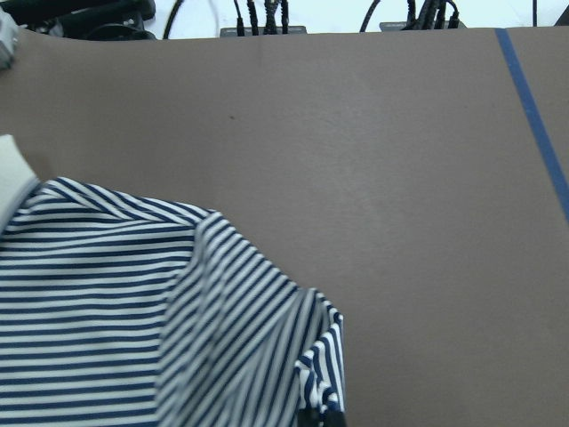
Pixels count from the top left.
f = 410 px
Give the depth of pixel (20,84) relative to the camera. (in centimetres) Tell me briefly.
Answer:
In this image, the depth of pixel (20,84) is roughly 29.7 centimetres.
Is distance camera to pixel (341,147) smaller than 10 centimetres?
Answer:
No
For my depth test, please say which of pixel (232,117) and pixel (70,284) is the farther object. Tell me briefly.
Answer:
Between pixel (232,117) and pixel (70,284), the greater distance from the camera belongs to pixel (232,117).
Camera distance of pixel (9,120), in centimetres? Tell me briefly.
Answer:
From the viewpoint of this photo, pixel (9,120) is 28.5 centimetres away.
